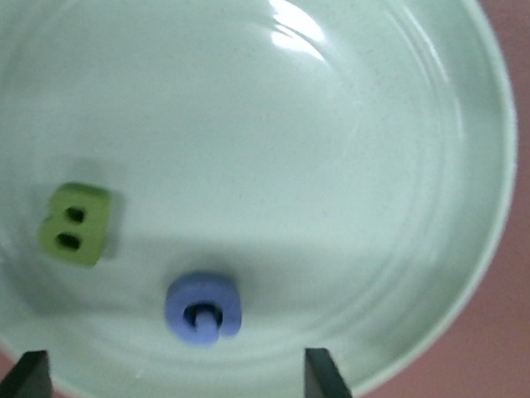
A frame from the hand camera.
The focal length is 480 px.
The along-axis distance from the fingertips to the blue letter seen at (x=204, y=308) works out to 34 mm.
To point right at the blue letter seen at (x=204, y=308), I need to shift 10 mm right and 6 mm up.
